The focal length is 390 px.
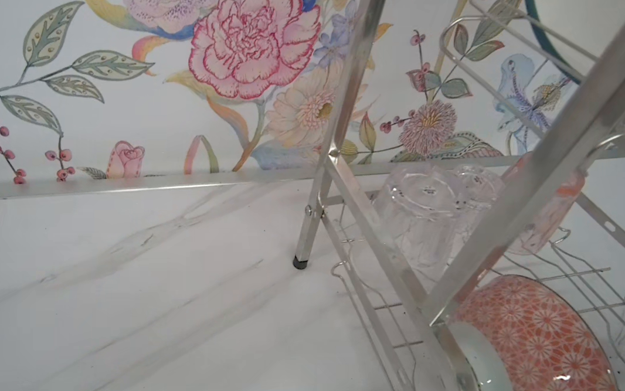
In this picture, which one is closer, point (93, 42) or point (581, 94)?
point (581, 94)

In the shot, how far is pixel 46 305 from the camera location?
0.34 metres

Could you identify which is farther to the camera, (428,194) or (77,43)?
(77,43)

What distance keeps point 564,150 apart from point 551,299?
0.481ft

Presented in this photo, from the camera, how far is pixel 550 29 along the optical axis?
26.2 cm

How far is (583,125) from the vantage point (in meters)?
0.17

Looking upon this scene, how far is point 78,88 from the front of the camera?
1.395 ft

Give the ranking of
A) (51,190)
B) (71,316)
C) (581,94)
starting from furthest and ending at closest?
(51,190) > (71,316) > (581,94)

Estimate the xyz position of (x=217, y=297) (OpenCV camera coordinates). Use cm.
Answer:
(-10.2, 10.1, 40.2)

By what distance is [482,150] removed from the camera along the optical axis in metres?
0.74

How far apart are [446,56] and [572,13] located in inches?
14.23

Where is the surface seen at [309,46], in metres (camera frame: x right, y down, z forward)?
(-0.010, -0.172, 0.513)

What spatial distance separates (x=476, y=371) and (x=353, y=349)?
137mm

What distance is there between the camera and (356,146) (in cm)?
63.9

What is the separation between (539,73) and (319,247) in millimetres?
434

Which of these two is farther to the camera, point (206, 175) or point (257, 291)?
point (206, 175)

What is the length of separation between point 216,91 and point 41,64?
8.09 inches

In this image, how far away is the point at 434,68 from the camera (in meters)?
0.61

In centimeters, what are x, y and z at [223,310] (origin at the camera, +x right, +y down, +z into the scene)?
(-9.3, 11.1, 39.3)

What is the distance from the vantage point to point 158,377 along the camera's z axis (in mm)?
327

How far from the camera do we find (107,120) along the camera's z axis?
461mm

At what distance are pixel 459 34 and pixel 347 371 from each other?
435mm

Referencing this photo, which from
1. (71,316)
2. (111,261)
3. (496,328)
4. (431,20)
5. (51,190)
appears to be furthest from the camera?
(431,20)
